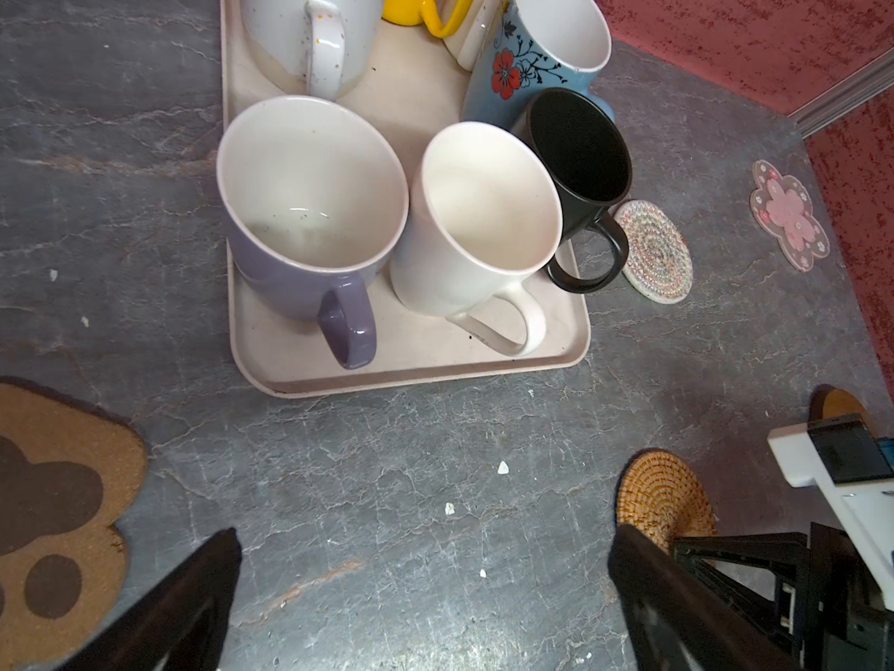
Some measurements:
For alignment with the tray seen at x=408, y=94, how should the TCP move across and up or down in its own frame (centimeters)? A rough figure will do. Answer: 1 centimeter left and 11 centimeters up
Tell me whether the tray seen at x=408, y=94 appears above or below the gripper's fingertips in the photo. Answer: Above
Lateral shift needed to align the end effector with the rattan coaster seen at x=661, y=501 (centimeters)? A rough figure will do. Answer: 20 centimeters right
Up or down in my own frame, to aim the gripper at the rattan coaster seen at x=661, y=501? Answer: Down
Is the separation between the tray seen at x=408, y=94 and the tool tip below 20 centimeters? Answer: No
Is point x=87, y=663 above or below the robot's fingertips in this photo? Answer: Below
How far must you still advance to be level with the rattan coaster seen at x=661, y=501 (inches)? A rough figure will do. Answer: 6 inches
